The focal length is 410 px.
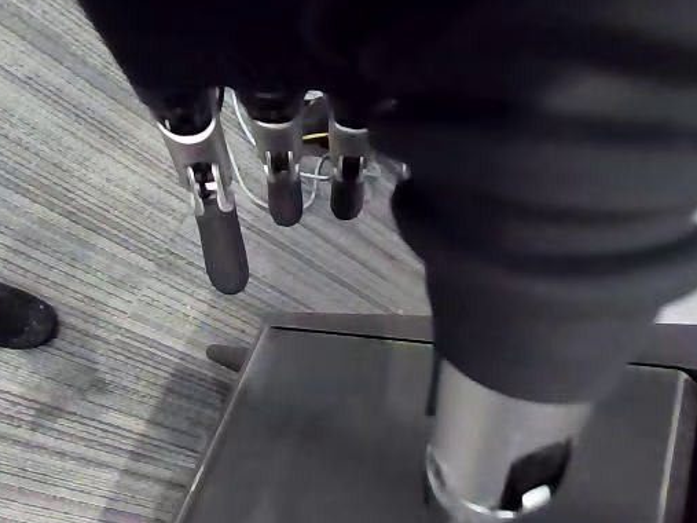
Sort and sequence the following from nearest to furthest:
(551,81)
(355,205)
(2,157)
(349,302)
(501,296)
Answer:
1. (551,81)
2. (501,296)
3. (355,205)
4. (2,157)
5. (349,302)

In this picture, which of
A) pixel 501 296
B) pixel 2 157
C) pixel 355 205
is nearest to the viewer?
pixel 501 296

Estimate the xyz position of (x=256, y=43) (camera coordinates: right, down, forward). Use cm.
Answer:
(-1.4, -3.4, 6.5)

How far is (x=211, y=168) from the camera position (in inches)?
4.73

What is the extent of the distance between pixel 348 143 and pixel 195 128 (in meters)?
0.052

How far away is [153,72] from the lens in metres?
0.078

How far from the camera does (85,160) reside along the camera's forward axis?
1.775 feet

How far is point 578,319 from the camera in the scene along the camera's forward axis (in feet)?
0.231

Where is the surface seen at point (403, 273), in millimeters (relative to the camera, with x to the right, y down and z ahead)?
(107, 25, 825)

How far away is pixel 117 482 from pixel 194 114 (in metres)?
0.587

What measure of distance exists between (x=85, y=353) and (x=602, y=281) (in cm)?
59.6

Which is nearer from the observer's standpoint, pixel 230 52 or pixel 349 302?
pixel 230 52

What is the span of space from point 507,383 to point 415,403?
0.503 feet

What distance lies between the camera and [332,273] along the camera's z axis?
2.400 feet

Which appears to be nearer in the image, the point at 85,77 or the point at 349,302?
the point at 85,77

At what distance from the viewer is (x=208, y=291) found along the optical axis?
0.608 meters

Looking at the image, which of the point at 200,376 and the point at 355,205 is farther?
the point at 200,376

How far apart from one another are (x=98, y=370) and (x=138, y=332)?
0.064 metres

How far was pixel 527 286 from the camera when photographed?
0.068 metres

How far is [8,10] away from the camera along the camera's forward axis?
0.523 metres

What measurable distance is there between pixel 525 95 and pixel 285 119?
92 millimetres

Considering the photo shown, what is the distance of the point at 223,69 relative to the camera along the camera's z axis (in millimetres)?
75

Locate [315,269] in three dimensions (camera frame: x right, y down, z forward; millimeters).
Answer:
(-58, 15, 715)
